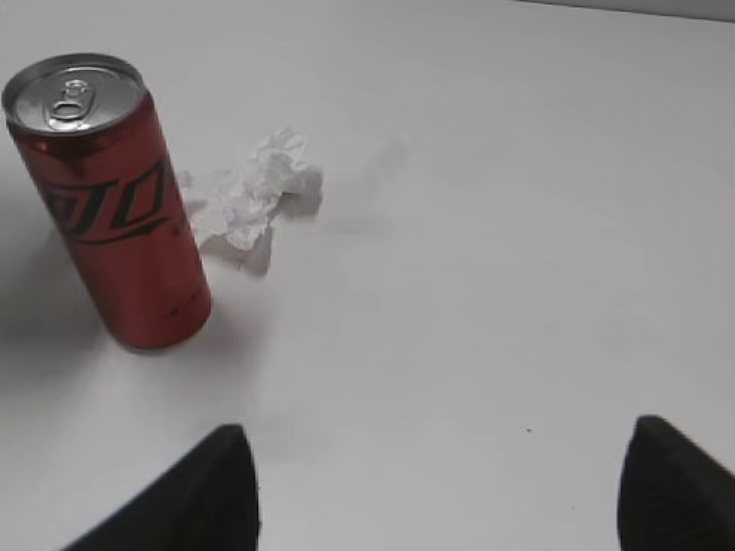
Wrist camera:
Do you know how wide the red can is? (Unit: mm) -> 54 millimeters
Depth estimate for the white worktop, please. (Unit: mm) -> 441 millimeters
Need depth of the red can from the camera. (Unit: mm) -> 303 millimeters
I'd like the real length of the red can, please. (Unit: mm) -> 144 millimeters
